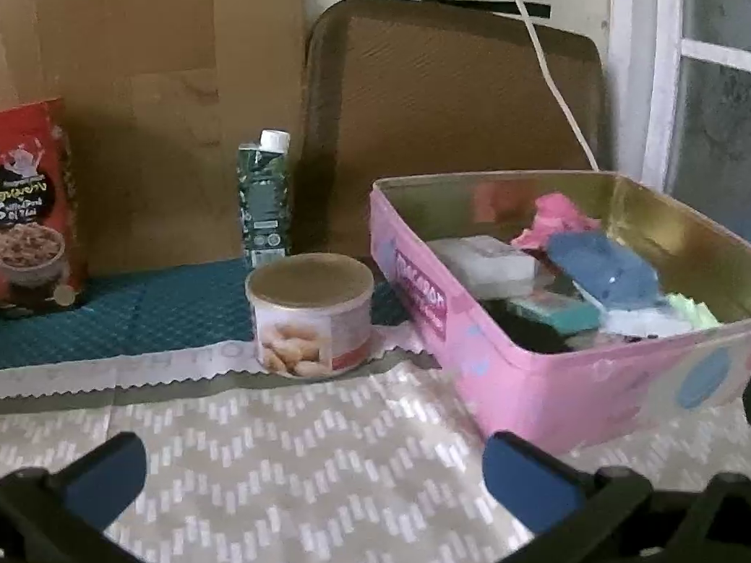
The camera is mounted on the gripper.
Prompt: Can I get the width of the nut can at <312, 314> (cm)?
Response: 7.3 centimeters

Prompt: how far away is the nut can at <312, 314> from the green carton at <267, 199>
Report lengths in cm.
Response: 20.2 centimeters

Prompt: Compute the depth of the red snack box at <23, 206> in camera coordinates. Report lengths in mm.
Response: 390 millimeters

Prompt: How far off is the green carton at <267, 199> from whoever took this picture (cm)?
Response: 48.3 centimeters

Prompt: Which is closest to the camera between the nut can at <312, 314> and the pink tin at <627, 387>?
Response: The pink tin

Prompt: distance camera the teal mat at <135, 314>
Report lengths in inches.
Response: 16.5 inches

